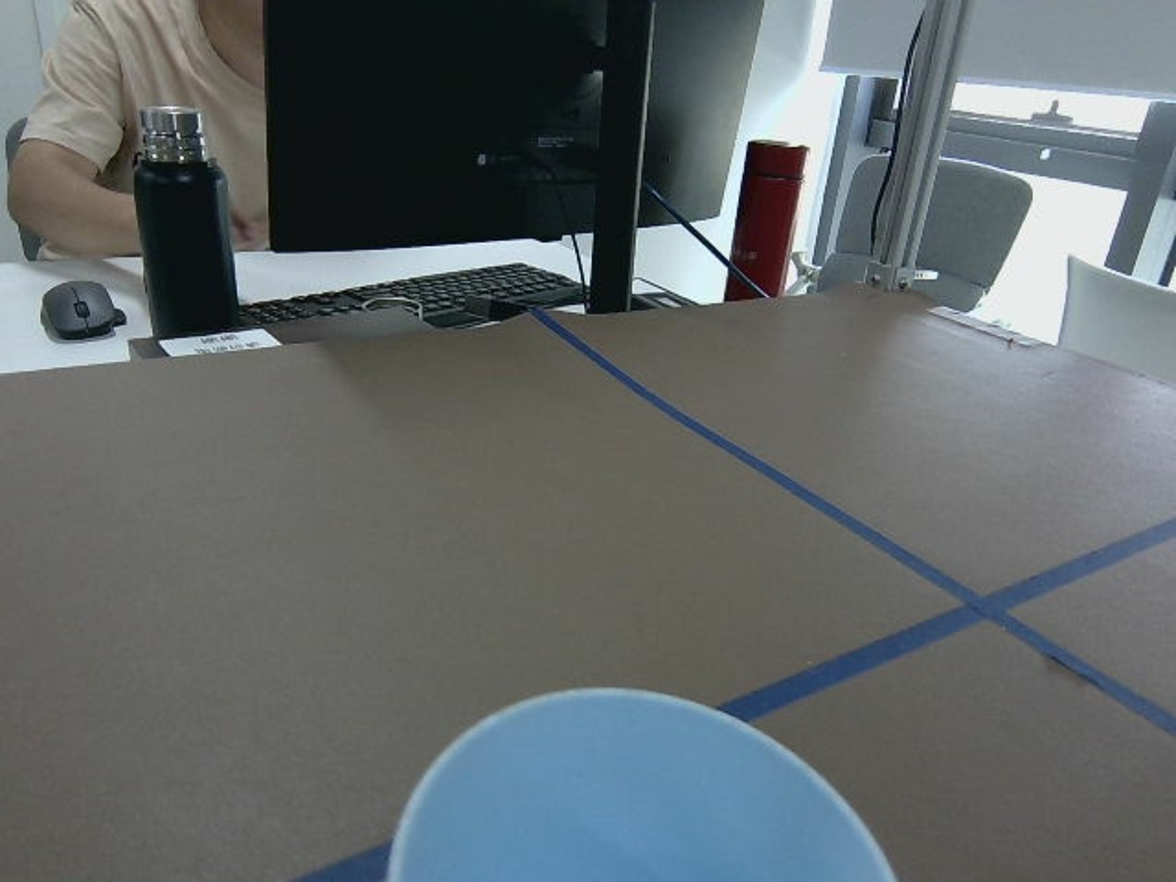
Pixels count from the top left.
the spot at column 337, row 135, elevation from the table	12 cm
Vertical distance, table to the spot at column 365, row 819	0 cm
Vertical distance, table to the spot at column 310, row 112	14 cm
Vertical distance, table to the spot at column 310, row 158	11 cm
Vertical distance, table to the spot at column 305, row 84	16 cm
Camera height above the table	20 cm
